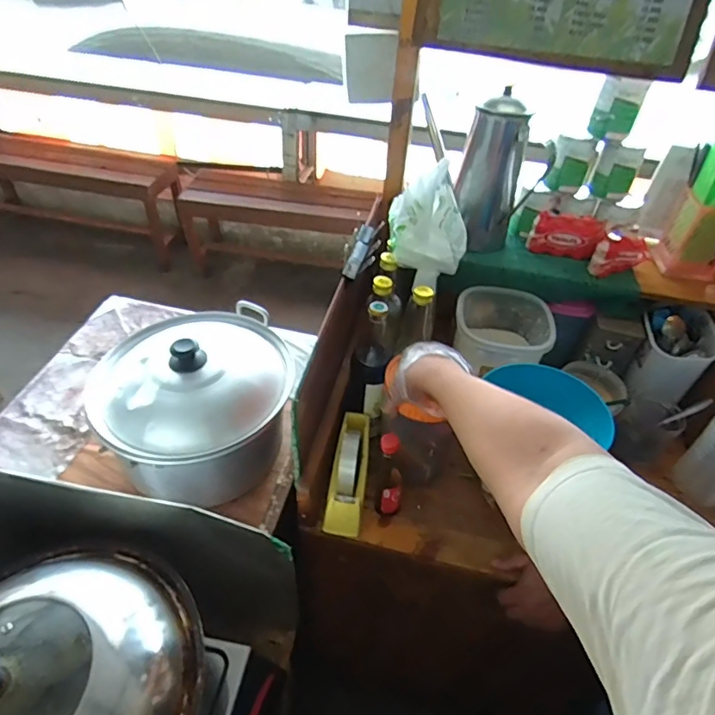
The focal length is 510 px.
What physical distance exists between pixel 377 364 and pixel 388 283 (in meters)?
0.124

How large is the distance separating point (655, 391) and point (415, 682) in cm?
77.7

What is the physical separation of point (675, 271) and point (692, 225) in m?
0.098

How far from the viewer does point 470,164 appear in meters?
0.910

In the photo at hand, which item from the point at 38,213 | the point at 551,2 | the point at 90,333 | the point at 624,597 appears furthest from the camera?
the point at 38,213

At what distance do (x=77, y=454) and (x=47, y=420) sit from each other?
0.119 m

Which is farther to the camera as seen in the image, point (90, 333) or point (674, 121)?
point (90, 333)

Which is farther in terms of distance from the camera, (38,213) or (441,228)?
(38,213)

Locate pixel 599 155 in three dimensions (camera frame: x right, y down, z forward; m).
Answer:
(0.429, -0.357, 0.895)

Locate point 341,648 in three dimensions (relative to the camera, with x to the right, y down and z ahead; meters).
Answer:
(-0.035, 0.636, 1.108)

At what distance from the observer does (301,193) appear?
7.855 feet

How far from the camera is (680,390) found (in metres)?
0.861

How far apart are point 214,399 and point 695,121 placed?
36.59 inches

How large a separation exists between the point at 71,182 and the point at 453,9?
2343 mm

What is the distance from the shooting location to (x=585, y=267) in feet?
3.100

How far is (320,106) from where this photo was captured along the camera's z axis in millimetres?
2320

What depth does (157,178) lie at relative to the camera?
2372mm

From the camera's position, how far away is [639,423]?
0.863 meters

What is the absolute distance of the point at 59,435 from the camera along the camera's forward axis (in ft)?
3.124

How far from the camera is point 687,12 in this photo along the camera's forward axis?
629mm

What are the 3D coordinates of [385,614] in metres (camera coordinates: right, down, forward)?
(0.061, 0.564, 1.110)

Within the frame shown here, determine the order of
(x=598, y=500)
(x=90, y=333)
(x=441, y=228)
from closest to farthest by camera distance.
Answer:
(x=598, y=500), (x=441, y=228), (x=90, y=333)
